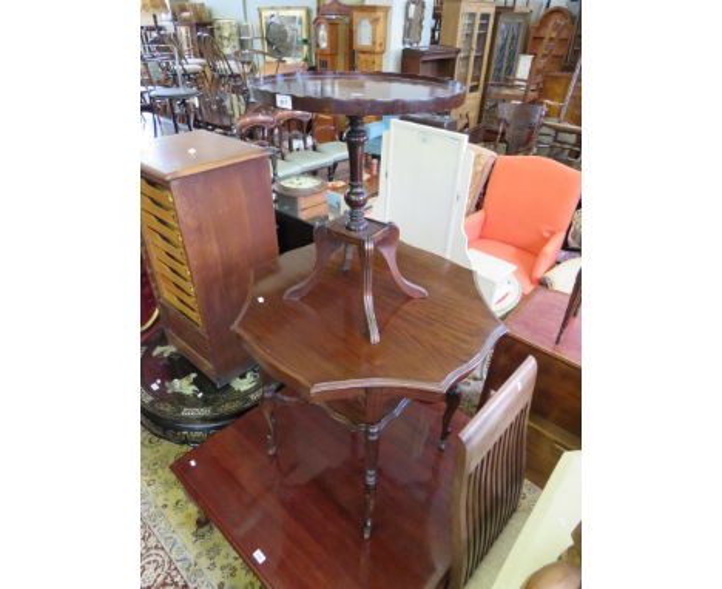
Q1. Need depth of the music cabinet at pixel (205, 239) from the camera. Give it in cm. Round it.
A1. 168 cm

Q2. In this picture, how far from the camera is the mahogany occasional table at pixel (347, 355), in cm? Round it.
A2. 120 cm

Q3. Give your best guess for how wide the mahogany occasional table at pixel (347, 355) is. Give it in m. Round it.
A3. 0.66 m

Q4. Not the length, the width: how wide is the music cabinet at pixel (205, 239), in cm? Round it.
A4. 43 cm

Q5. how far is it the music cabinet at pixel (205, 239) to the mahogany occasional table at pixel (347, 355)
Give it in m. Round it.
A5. 0.74 m

